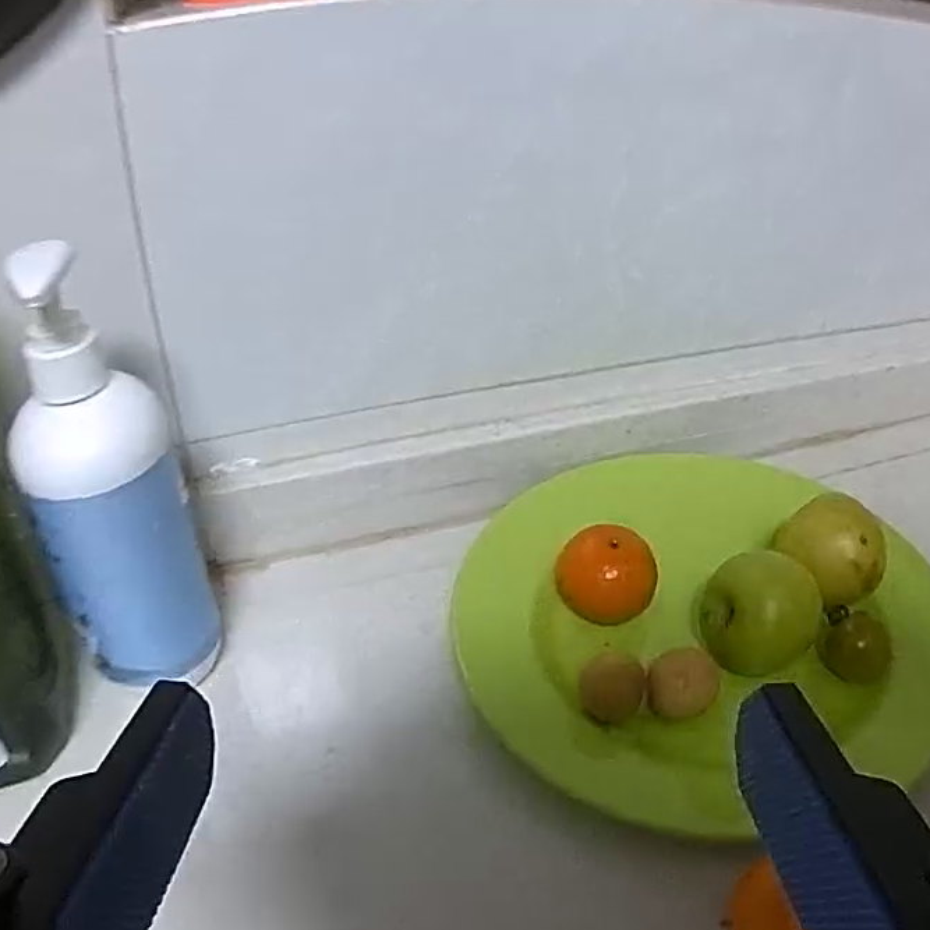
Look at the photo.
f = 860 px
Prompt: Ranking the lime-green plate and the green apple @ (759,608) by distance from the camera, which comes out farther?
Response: The lime-green plate.

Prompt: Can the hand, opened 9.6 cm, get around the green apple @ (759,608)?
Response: Yes.

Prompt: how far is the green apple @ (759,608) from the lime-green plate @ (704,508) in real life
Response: 10.6 cm.

